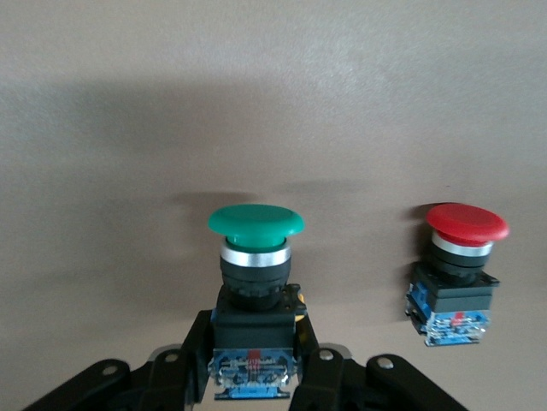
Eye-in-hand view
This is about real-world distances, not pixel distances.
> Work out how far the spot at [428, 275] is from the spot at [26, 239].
approximately 22.0 cm
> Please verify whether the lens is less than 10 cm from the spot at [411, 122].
no
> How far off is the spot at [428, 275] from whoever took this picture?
approximately 18.4 cm
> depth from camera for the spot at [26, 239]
approximately 17.5 cm
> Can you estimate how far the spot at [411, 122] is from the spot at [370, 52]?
approximately 4.1 cm
